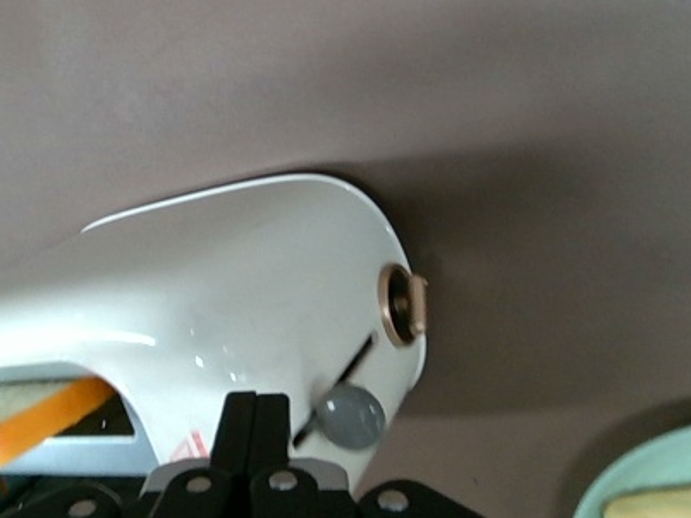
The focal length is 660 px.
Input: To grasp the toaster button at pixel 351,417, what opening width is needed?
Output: 2.4cm
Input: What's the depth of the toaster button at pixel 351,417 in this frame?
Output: 21.9cm
